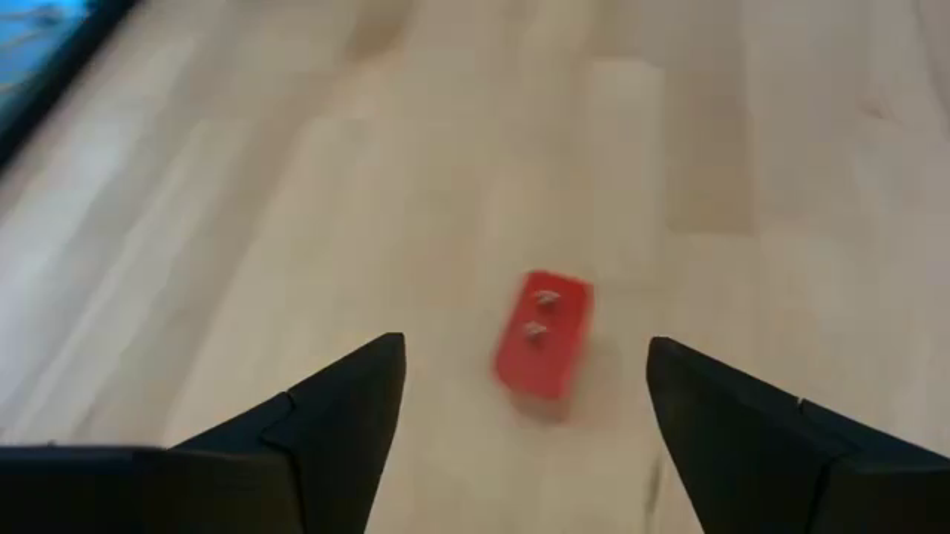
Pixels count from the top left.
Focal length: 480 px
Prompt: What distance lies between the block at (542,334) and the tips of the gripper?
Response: approximately 2.7 in

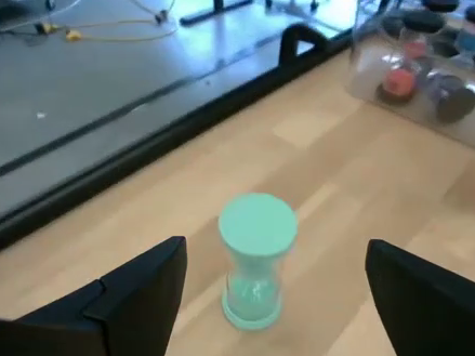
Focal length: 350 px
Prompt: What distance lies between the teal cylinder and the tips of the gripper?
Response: approximately 3.0 in

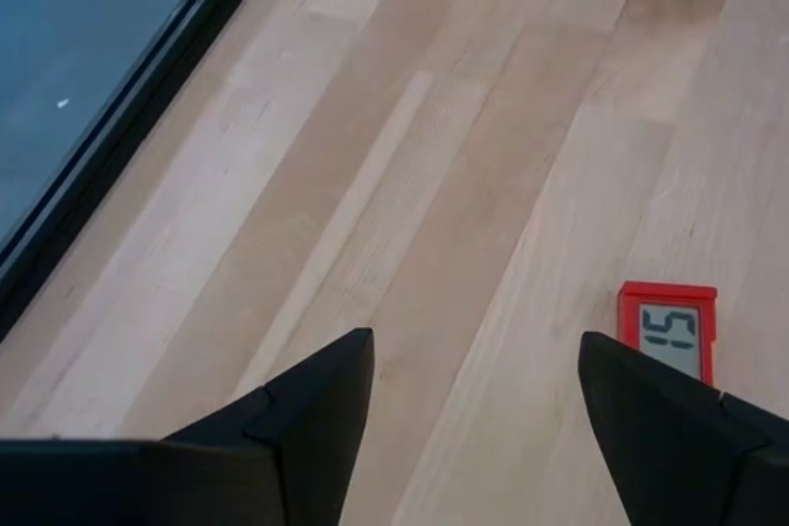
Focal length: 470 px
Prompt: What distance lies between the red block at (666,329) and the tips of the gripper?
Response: approximately 4.4 in

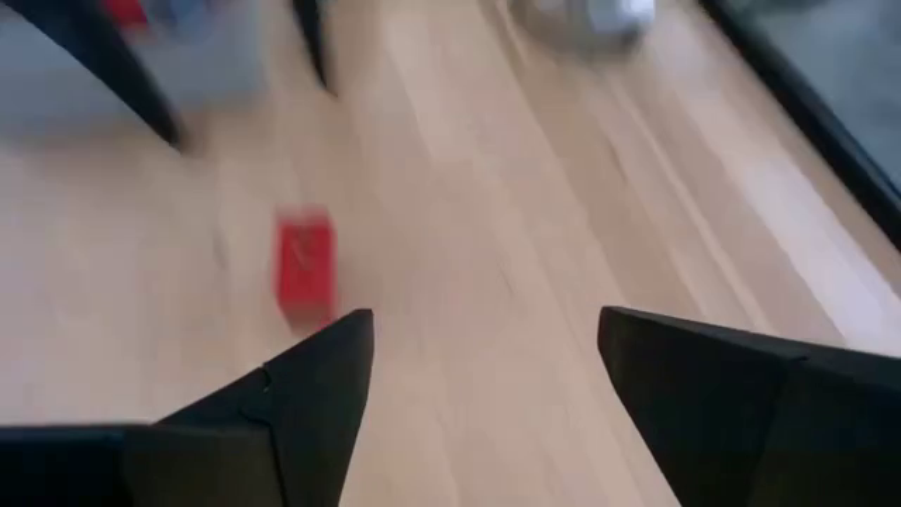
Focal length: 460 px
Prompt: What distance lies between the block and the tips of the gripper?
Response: approximately 5.2 in

